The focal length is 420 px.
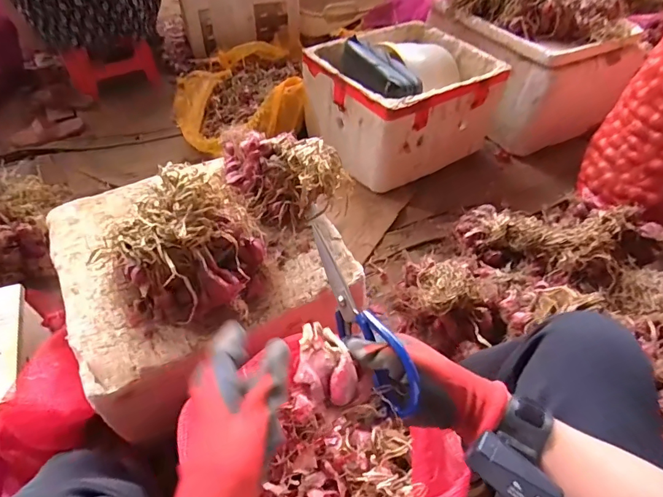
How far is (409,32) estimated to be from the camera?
4.746ft

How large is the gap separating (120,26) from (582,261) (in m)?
1.609

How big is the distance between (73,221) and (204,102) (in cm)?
86.5

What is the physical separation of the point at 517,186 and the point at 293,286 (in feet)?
3.614

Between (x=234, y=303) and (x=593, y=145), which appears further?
(x=593, y=145)

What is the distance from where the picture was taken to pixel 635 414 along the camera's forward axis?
0.401 metres

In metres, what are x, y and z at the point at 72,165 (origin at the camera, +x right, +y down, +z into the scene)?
(-0.810, -0.258, 1.300)

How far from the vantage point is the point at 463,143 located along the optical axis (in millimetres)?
1365

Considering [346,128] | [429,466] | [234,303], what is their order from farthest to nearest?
[346,128] → [234,303] → [429,466]

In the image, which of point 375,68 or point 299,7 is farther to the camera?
point 299,7

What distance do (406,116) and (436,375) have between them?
0.858m

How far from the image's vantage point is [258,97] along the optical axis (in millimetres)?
1421

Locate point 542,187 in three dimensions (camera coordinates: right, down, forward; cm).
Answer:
(70.4, -20.4, 139.1)

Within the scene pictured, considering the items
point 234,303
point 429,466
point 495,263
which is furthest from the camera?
point 495,263

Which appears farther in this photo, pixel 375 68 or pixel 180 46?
pixel 180 46

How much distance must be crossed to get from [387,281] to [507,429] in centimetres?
71.5

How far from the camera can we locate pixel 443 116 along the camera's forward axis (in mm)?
1193

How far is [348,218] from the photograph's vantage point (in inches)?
46.17

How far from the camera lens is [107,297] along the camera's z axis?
0.639 metres

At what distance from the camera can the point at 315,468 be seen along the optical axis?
0.542 m

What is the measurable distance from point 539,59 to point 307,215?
3.222 ft

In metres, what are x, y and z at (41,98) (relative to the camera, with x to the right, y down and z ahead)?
(-1.064, -0.551, 1.528)

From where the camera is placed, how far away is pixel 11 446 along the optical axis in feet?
2.093
